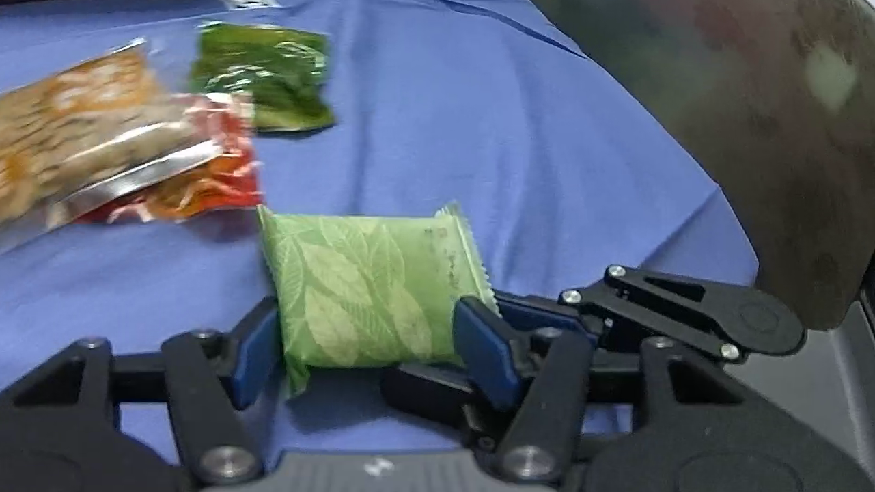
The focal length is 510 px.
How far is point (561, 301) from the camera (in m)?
0.17
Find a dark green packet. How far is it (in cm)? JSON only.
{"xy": [264, 83], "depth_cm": 22.6}
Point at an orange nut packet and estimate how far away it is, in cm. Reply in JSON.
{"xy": [78, 138], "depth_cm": 15.0}
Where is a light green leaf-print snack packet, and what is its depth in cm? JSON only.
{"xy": [372, 288], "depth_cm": 14.4}
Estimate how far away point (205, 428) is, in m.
0.07
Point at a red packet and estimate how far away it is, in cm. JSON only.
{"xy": [207, 171], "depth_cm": 17.4}
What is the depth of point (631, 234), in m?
0.26
